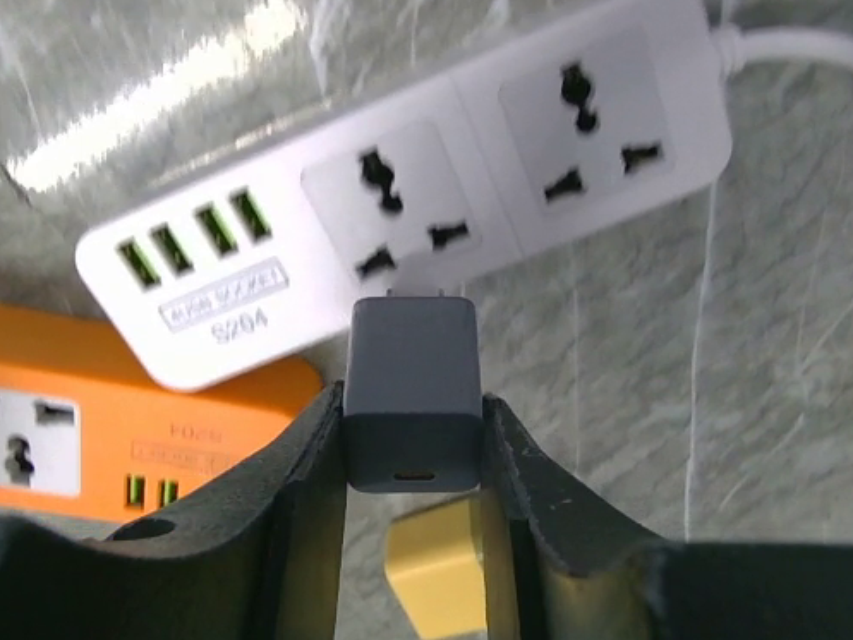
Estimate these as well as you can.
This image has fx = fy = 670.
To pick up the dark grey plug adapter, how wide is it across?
Just about 27 millimetres.
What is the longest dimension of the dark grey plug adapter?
Around 41 millimetres, longest side.
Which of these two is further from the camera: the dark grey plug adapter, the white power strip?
The white power strip is the more distant one.
